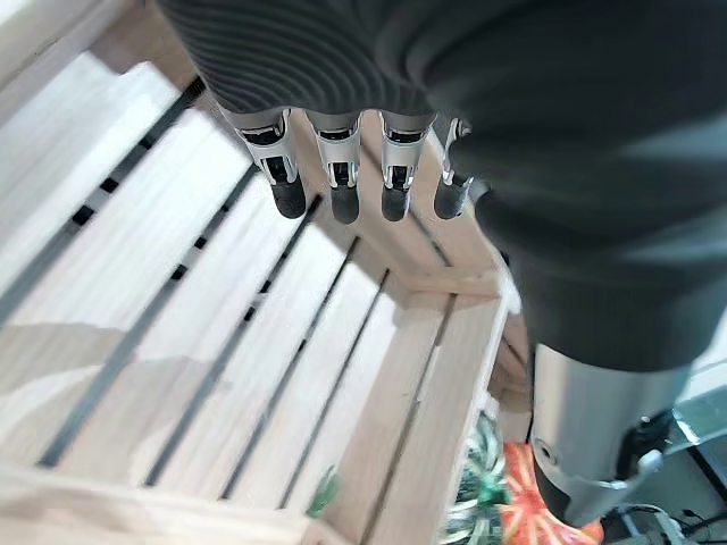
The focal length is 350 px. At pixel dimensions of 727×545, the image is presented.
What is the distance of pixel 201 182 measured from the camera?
0.316 metres

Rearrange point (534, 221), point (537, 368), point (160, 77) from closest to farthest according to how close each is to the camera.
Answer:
point (534, 221), point (537, 368), point (160, 77)

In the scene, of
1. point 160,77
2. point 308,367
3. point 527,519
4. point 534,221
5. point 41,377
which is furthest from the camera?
point 527,519

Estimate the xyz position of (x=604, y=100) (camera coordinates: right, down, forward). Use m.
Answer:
(0.031, -0.025, 0.047)

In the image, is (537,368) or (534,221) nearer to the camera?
(534,221)

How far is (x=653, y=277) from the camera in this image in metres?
0.062

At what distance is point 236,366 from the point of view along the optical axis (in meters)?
0.349

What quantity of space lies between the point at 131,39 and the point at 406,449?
45.8 centimetres

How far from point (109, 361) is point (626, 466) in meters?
0.322

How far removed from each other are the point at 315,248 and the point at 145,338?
0.623 feet

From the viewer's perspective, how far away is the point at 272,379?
377mm

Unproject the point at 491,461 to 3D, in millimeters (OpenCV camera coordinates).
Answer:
(156, 220, 468)

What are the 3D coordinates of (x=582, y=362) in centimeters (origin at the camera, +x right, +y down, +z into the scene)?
(4.9, 1.6, 8.3)

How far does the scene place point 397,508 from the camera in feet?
1.254

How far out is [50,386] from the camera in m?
0.247

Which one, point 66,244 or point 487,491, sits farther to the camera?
point 487,491

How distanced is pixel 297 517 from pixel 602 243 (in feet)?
1.306

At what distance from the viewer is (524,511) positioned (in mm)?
534

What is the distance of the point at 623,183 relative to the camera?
53 mm

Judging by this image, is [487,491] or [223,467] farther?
[487,491]

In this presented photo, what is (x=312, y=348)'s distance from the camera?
0.415 m

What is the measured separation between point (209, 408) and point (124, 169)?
212 millimetres

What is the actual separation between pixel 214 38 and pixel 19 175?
25.9 cm
